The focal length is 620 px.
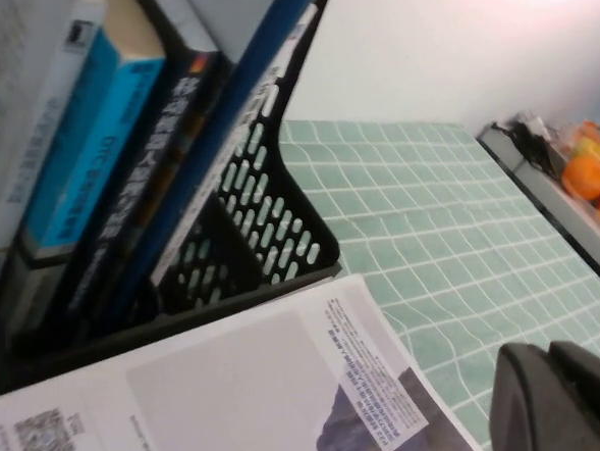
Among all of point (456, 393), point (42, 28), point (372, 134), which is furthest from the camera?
point (372, 134)

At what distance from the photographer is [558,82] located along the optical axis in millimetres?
1196

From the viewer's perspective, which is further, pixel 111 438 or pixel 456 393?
pixel 456 393

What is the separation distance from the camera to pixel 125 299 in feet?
1.118

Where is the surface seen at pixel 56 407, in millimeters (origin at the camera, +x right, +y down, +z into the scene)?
(-107, 80, 276)

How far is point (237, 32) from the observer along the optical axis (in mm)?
243

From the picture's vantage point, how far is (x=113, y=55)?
0.754ft

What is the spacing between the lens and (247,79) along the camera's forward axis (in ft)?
0.828

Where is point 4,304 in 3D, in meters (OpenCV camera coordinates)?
(-0.150, 0.040, 0.320)

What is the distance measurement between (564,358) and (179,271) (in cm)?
38.5

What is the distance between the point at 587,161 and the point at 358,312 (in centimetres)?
85.1

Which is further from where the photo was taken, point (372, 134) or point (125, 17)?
point (372, 134)

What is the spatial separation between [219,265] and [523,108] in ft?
3.041

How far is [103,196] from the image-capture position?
282 millimetres

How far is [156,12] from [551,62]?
1.021 m

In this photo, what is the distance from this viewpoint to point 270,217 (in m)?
0.512

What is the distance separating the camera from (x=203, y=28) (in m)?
0.251

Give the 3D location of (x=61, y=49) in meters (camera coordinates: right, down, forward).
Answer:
(-0.087, -0.065, 0.231)

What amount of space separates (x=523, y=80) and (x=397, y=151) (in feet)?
1.203

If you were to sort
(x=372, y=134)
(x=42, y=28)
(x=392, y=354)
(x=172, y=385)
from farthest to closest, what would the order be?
1. (x=372, y=134)
2. (x=392, y=354)
3. (x=172, y=385)
4. (x=42, y=28)

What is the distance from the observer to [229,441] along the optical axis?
1.007 ft

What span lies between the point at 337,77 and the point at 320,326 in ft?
1.519

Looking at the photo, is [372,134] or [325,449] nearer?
[325,449]
